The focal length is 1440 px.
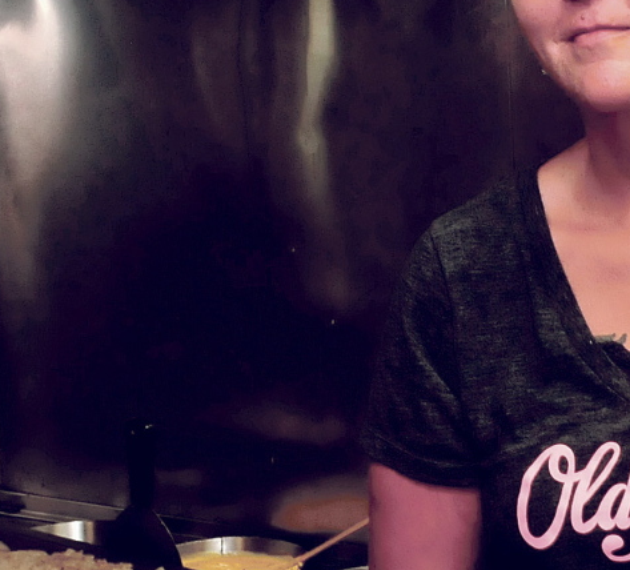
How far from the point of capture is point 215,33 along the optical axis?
118 inches

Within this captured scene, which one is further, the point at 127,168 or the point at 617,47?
the point at 127,168

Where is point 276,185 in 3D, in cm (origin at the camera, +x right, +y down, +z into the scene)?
(-8, -20, 298)

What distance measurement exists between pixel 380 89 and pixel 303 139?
0.69ft

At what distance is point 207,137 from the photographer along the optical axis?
3066mm

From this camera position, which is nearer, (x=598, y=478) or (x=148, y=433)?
(x=598, y=478)

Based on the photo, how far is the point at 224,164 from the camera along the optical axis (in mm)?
3051

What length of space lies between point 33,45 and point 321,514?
125cm

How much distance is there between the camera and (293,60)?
291cm

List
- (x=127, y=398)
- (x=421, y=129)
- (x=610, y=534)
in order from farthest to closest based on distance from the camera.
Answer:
(x=127, y=398) → (x=421, y=129) → (x=610, y=534)

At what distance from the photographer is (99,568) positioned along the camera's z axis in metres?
2.69

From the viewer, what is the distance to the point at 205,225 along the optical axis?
3.11m

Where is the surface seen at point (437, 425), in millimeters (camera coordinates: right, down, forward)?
(121, 139, 1410)

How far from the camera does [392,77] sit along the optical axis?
9.14ft

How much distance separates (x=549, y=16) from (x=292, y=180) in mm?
1600

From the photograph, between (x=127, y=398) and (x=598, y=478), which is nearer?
(x=598, y=478)

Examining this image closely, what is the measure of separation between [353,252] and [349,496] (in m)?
0.51

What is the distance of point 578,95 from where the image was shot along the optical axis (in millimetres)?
1384

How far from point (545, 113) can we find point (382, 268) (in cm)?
47

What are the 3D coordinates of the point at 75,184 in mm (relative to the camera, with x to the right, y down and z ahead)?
(-545, -228, 3298)

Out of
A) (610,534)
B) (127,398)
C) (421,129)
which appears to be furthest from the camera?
(127,398)

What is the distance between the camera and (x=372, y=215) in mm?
2852

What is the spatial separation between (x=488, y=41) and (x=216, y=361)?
0.95 meters
